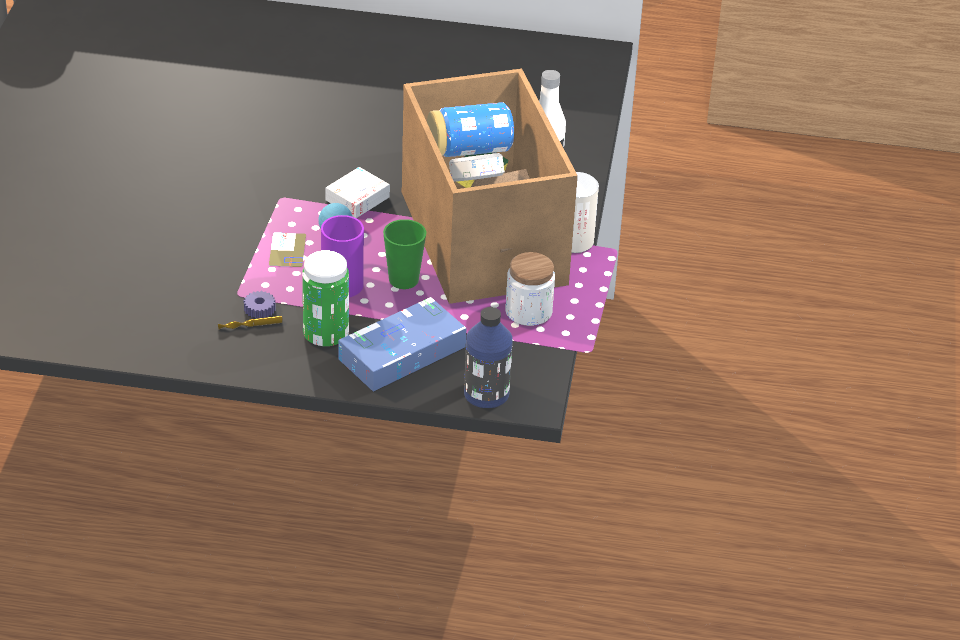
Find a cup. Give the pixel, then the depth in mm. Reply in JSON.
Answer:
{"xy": [404, 252], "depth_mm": 3655}

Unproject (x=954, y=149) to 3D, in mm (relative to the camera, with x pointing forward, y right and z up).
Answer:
(5101, 1041, 374)

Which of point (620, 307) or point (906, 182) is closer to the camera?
point (620, 307)

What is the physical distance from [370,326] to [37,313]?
1.730 feet

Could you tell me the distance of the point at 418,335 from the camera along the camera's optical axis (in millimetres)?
3568

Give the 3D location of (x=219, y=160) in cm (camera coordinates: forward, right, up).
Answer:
(396.0, -44.4, 27.2)

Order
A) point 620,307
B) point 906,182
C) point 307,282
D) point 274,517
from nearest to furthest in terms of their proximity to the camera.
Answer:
1. point 307,282
2. point 274,517
3. point 620,307
4. point 906,182

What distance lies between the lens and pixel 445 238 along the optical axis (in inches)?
143.53

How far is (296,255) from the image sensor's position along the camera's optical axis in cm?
376.9

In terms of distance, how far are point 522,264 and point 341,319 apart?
0.969ft

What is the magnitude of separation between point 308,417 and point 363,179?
2.172 ft

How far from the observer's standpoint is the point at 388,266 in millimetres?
3699

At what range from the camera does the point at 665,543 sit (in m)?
4.17

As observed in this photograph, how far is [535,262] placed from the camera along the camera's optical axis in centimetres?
362.4

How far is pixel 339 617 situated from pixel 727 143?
1626mm

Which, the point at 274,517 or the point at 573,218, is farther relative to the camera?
the point at 274,517

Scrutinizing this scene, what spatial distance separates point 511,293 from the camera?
362.8 cm

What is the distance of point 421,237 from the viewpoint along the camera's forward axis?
3.69 metres
